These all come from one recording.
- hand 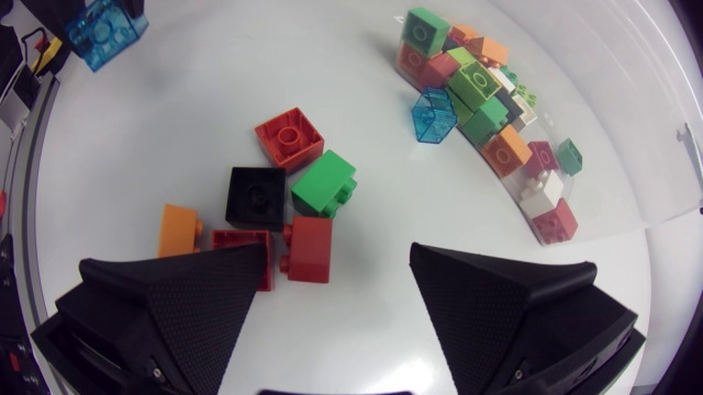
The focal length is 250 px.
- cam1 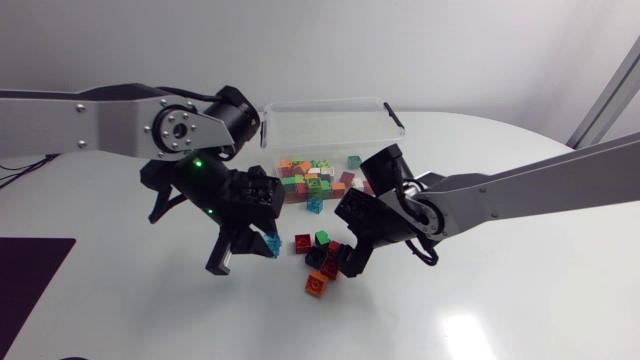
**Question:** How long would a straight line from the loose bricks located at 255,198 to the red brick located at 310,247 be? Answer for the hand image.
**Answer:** 4.3cm

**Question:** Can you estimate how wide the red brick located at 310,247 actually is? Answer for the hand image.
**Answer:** 1.9cm

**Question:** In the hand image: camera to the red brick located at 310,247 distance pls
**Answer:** 11.4cm

